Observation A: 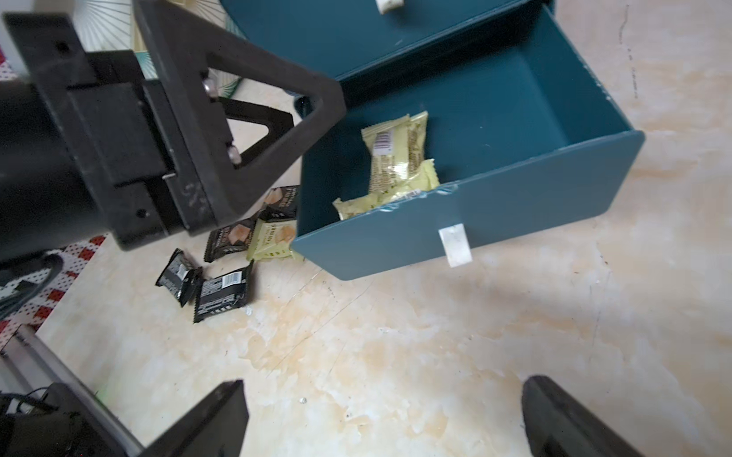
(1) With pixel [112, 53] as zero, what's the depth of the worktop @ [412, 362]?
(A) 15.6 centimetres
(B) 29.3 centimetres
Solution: (A)
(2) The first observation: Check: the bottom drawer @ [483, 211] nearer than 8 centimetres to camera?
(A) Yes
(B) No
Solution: (B)
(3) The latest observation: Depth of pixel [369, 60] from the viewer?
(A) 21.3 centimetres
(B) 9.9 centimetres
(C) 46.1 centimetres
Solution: (A)
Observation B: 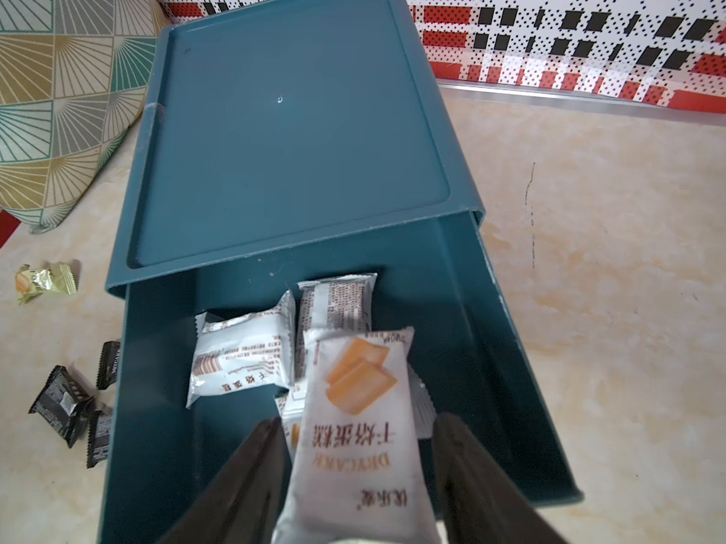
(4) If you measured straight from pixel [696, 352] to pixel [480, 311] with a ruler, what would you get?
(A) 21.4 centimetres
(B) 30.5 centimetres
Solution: (B)
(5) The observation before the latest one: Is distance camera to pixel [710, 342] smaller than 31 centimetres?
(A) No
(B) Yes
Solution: (B)
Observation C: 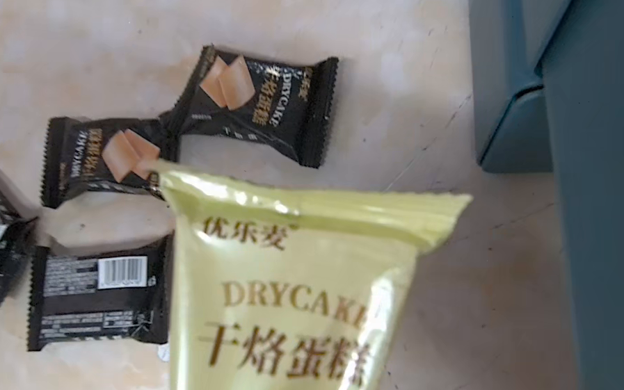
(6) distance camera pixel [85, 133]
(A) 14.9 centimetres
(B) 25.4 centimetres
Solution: (B)
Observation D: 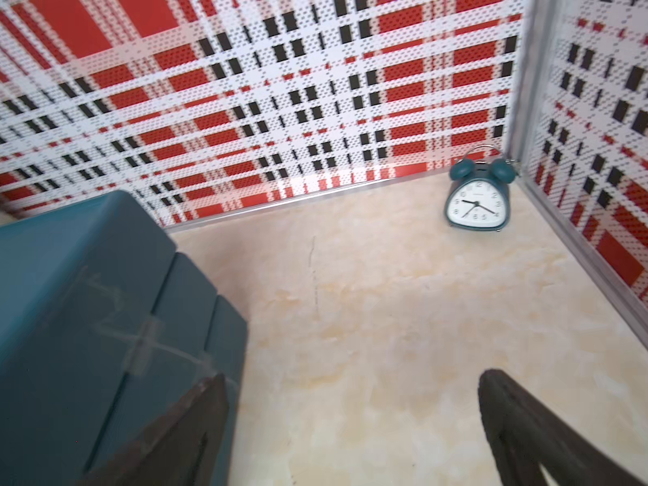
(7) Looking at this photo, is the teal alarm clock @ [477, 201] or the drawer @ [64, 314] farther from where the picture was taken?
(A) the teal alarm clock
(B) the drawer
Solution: (A)
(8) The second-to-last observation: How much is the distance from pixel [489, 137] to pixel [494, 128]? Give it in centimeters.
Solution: 1.1 centimetres.
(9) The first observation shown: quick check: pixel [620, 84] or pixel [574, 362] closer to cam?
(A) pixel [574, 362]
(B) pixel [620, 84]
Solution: (A)
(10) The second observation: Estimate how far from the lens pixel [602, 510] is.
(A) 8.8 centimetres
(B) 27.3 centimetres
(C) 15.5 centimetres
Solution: (B)
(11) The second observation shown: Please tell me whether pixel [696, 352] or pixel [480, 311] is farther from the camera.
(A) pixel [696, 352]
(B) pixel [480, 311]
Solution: (A)
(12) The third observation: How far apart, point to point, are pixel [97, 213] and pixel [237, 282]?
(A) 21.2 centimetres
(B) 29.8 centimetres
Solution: (A)
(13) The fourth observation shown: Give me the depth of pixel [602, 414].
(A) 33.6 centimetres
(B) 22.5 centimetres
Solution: (B)
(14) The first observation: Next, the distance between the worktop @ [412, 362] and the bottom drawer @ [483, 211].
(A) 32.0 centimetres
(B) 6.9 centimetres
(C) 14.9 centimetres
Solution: (C)
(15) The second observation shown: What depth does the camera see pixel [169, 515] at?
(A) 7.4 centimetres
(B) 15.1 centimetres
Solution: (B)
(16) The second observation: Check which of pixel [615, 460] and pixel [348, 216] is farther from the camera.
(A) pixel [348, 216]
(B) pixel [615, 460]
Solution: (B)
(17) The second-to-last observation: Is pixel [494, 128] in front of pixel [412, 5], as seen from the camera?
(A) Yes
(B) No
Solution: (A)
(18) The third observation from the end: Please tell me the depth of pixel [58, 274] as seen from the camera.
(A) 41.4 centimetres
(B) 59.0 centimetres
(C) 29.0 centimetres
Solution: (A)
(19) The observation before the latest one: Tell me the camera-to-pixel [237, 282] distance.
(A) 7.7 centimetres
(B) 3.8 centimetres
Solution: (A)
